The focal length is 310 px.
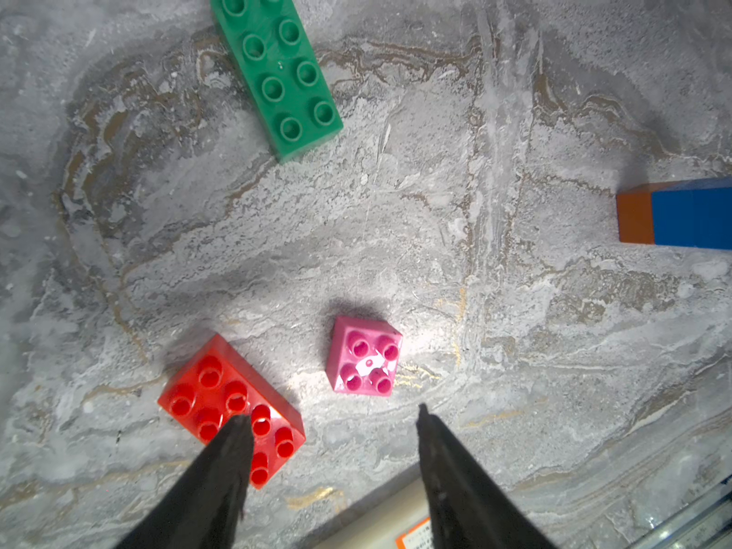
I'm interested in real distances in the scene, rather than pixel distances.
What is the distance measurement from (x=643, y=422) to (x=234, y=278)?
1.035ft

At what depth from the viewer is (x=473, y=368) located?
0.202 meters

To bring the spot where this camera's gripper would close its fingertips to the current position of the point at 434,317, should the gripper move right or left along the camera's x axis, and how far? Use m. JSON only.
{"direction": "right", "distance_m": 0.049}

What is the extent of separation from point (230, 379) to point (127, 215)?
8.3cm

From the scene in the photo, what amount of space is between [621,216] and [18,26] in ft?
1.094

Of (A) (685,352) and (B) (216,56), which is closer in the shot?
(B) (216,56)

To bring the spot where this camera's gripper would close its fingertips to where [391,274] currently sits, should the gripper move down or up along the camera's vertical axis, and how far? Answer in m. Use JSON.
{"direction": "up", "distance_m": 0.047}

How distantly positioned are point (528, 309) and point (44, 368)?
0.261m

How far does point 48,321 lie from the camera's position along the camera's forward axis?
0.123 meters

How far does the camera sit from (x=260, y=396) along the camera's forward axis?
14.2 cm

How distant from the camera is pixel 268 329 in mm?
157

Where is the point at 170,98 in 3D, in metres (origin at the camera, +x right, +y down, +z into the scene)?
(-0.088, -0.074, 0.126)

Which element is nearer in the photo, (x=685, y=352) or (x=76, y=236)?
(x=76, y=236)

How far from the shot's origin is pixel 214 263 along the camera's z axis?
0.467 feet

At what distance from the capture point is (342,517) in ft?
0.613

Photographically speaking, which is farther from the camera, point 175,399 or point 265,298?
point 265,298

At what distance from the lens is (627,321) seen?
0.241 metres

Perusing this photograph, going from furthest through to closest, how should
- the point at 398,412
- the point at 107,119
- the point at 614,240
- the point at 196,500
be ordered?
the point at 614,240 > the point at 398,412 > the point at 107,119 > the point at 196,500

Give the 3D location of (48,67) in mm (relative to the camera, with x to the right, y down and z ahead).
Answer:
(-130, -79, 109)

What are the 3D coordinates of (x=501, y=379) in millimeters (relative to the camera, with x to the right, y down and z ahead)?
(86, 62, 211)

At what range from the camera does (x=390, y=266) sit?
6.84 inches

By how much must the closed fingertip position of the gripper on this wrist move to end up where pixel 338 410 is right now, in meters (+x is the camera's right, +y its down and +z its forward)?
(-0.007, 0.026, 0.080)

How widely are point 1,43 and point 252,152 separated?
0.102 m

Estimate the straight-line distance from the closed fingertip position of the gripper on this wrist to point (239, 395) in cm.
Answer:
6.0

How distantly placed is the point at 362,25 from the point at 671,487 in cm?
39.7

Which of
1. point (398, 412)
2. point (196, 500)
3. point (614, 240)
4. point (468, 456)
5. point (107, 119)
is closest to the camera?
point (196, 500)

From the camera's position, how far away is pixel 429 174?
17.3 cm
